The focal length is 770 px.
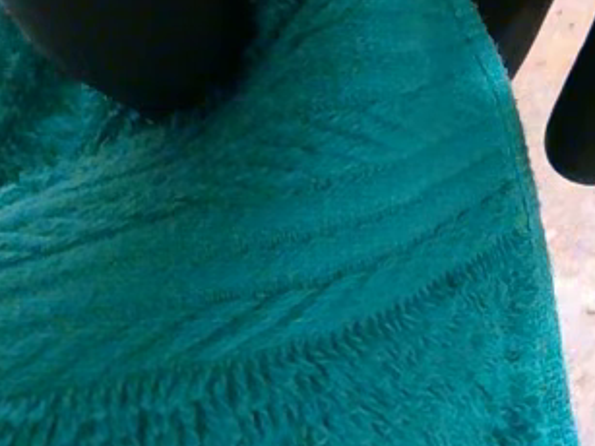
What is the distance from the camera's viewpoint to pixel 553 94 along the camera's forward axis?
0.837 metres

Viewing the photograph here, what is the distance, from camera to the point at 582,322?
0.755 meters

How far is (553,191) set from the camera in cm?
80.8

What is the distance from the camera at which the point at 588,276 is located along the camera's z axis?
2.511 feet

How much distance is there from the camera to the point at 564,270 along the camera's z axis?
0.779 meters
